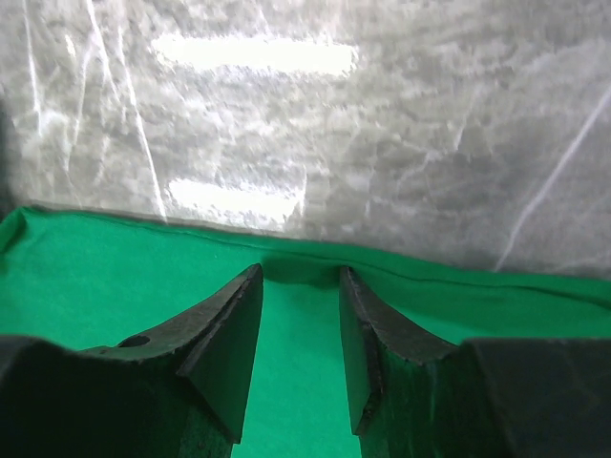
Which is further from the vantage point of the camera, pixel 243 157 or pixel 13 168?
pixel 13 168

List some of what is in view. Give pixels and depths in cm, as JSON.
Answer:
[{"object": "hem", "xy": [301, 248], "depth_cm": 15.0}]

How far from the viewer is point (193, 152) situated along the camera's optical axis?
0.481 feet

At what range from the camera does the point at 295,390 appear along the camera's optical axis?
7.30 inches

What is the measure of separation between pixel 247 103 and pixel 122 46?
5.2cm

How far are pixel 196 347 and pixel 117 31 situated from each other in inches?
4.82

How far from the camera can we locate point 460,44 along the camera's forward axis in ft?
0.356

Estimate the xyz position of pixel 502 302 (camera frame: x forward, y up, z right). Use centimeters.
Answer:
(13.6, -2.7, 6.9)

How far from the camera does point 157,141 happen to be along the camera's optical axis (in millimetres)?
149

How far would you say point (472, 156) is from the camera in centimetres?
12.0

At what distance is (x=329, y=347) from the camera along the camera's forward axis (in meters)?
0.170

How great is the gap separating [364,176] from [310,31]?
5.0 cm

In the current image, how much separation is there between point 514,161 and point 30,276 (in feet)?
0.782

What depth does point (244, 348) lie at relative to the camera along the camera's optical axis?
0.114 meters

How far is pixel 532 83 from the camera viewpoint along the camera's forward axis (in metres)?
0.108

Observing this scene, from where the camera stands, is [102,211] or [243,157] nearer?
[243,157]

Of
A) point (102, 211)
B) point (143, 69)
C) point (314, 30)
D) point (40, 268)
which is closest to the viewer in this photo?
point (314, 30)

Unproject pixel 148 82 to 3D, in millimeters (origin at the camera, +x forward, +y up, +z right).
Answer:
(140, 54, -62)
